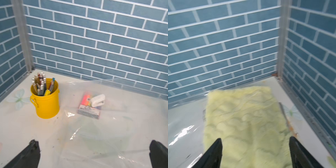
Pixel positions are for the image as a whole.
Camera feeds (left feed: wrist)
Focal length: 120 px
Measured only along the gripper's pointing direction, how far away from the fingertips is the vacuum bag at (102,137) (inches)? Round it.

Approximately 9 in.

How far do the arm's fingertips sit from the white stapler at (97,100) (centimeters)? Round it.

Looks like 44 cm.

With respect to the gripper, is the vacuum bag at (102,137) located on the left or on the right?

Right, that's it.

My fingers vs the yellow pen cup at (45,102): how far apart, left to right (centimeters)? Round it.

Should be 17 cm left.

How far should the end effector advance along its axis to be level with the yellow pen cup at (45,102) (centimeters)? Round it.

Close to 26 cm.

